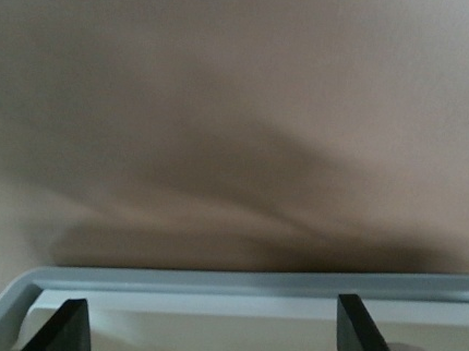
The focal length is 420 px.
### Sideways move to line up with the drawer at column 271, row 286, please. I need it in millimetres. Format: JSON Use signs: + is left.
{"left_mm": -24}

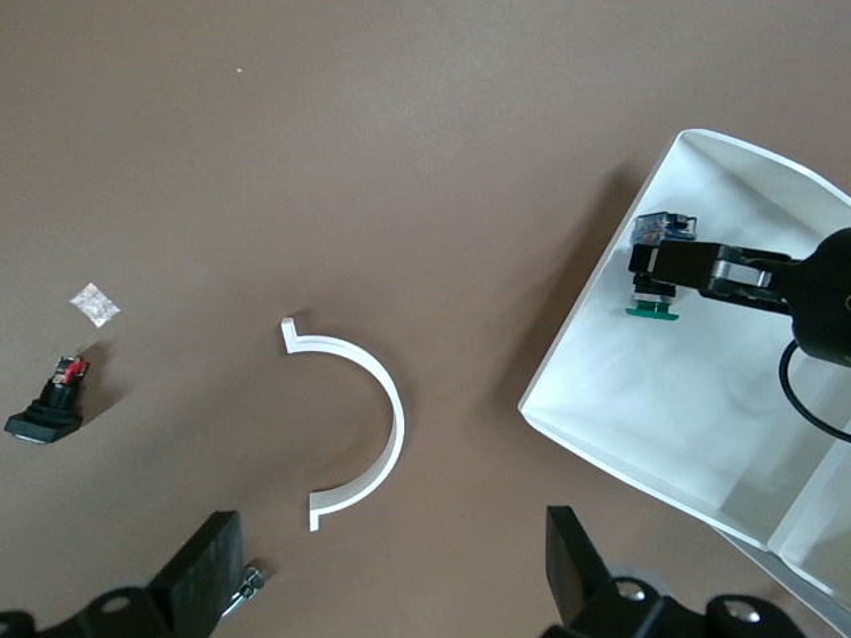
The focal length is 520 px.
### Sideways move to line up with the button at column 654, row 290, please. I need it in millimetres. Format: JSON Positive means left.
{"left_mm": -175}

